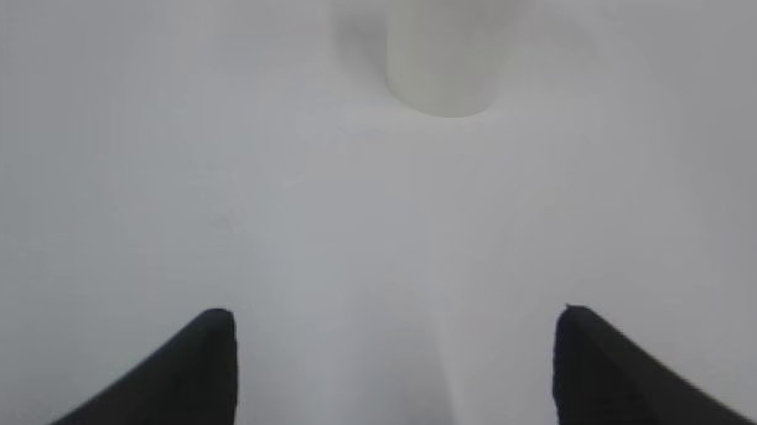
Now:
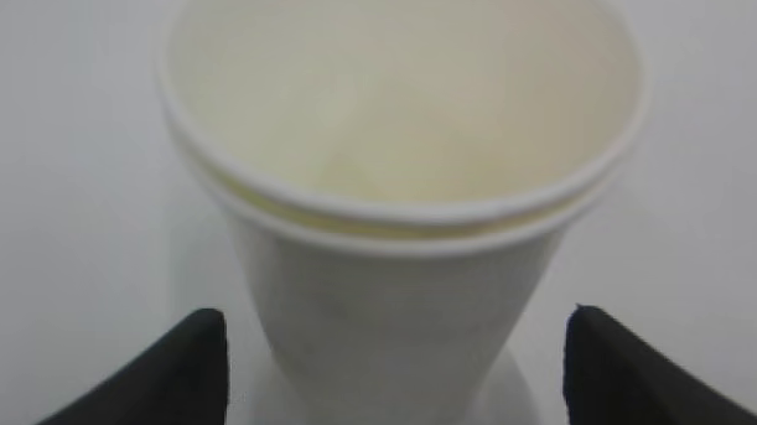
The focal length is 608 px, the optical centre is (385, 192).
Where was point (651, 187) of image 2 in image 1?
[619, 47]
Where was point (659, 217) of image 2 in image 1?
[619, 61]
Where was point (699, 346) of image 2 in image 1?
[620, 115]
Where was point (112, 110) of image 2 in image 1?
out of view
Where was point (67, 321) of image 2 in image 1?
[282, 51]
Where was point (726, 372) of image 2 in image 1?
[631, 126]
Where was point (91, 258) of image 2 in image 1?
[291, 28]
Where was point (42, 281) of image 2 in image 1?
[267, 34]
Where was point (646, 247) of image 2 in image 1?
[606, 72]
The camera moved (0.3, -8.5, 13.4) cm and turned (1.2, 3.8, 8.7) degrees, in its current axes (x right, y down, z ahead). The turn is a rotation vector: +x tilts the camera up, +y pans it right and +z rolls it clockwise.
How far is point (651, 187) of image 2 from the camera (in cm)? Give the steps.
Same point in image 1: (619, 47)
Lens distortion: small
With the camera's turn undone = (619, 47) rotated by (-1.2, -3.8, -8.7) degrees = (550, 34)
Parallax in y = 34 - 187 = -153 px
Pixels from centre = 34 - 192 = -158 px
Depth = (focal length * move down - pixels from centre * move ahead) / parallax = (608 * (-8.5) - (-158) * 13.4) / (-153) = (-5168 - (-2117.2)) / (-153) = -3050.8 / (-153) = 19.9 cm
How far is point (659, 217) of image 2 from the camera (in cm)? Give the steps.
Same point in image 1: (619, 61)
Lens distortion: small
With the camera's turn undone = (619, 61) rotated by (-1.2, -3.8, -8.7) degrees = (552, 47)
Parallax in y = 47 - 217 = -170 px
Pixels from centre = 47 - 192 = -145 px
Depth = (focal length * move down - pixels from centre * move ahead) / parallax = (608 * (-8.5) - (-145) * 13.4) / (-170) = (-5168 - (-1943)) / (-170) = -3225 / (-170) = 19.0 cm
